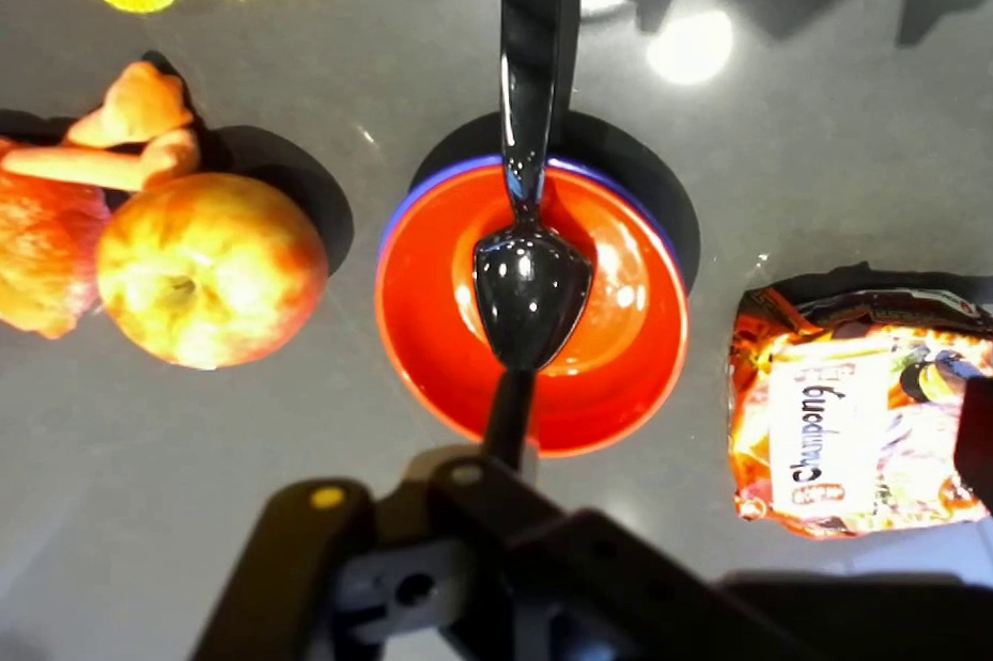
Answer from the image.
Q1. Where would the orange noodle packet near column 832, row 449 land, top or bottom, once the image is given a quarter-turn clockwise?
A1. Bottom

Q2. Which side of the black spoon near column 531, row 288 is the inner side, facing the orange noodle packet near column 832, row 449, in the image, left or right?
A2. Right

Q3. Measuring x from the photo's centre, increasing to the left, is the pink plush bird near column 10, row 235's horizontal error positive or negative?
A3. Positive

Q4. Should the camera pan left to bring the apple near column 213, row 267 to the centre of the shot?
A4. Yes

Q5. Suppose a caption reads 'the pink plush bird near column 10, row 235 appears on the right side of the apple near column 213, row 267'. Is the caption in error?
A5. Yes

